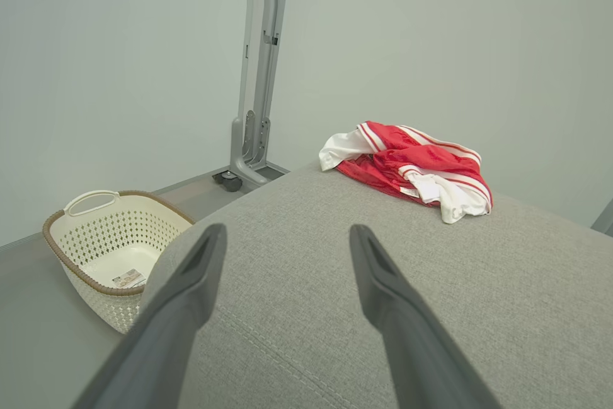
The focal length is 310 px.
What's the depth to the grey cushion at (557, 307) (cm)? approximately 28.0 centimeters
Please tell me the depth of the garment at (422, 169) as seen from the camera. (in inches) approximately 17.3 inches
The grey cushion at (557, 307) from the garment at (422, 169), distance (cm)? approximately 22.8 centimeters
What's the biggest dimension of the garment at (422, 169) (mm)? approximately 234 millimeters
